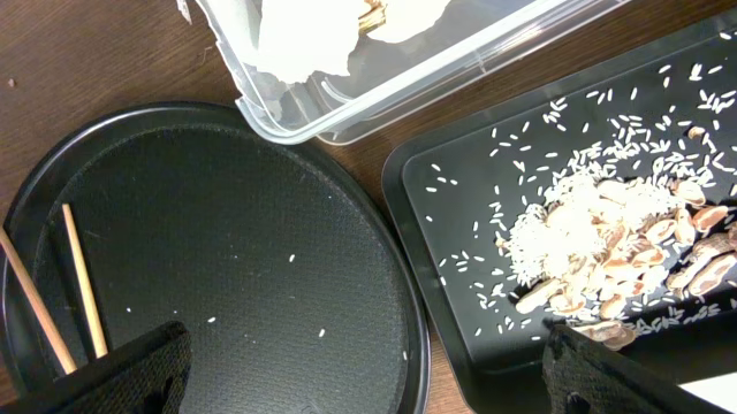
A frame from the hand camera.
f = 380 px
How far to the side of the end effector does the small black tray at (686, 351) lie?
Maybe 20.1 centimeters to the right.
Vertically, in the gripper's view, how far is the small black tray at (686, 351) from the jaws' center line?
Approximately 10.9 centimeters down.
How far is the small black tray at (686, 351) from where the picture was taken?
Roughly 23.2 centimeters.
